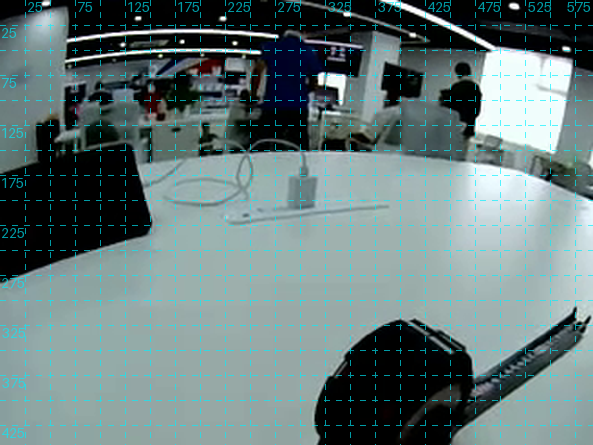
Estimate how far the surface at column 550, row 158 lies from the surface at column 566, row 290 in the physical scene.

5.21 meters.

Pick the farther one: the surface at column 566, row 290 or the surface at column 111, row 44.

The surface at column 111, row 44.

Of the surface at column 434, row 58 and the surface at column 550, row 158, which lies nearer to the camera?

The surface at column 550, row 158.

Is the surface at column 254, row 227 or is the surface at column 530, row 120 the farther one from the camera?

The surface at column 530, row 120.

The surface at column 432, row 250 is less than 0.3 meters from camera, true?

No.

